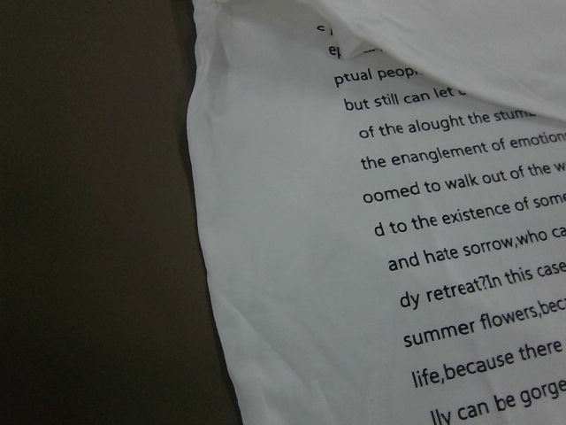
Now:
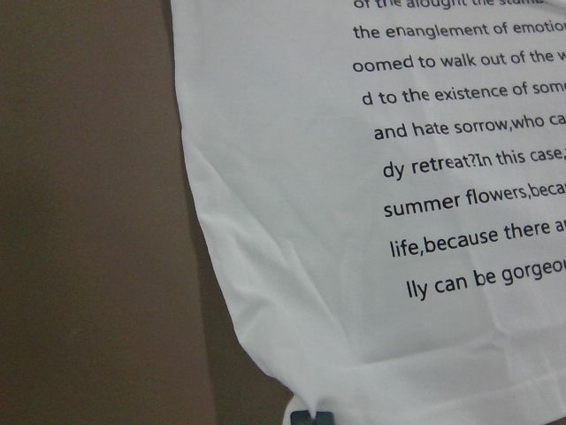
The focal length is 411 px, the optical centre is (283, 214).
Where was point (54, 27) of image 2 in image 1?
[83, 184]
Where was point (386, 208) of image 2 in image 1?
[405, 338]
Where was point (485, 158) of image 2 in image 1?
[494, 279]
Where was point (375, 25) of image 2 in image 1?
[381, 154]
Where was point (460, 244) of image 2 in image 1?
[478, 369]
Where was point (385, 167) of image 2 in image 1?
[401, 298]
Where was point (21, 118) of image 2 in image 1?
[57, 278]
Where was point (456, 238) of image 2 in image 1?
[474, 363]
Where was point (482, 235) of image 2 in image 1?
[499, 358]
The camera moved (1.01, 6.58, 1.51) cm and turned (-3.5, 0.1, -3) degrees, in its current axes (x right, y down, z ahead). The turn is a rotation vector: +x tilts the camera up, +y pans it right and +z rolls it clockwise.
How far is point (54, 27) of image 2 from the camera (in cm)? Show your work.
Same point in image 1: (83, 184)
Lens distortion: small
With the camera's turn undone = (83, 184) rotated by (3.5, -0.1, 3) degrees = (83, 148)
Parallax in y = 148 - 27 = 121 px
Pixels from centre = 148 - 214 = -66 px
Depth = (focal length × move down - pixels from centre × move ahead) / parallax = (411 × 6.58 - (-66) × 1.51) / 121 = (2704.38 - (-99.66)) / 121 = 2804.04 / 121 = 23.2 cm
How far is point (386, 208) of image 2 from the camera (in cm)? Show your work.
Same point in image 1: (405, 338)
Lens distortion: small
With the camera's turn undone = (405, 338) rotated by (3.5, -0.1, 3) degrees = (396, 317)
Parallax in y = 317 - 208 = 109 px
Pixels from centre = 317 - 214 = 103 px
Depth = (focal length × move down - pixels from centre × move ahead) / parallax = (411 × 6.58 - 103 × 1.51) / 109 = (2704.38 - 155.53) / 109 = 2548.85 / 109 = 23.4 cm
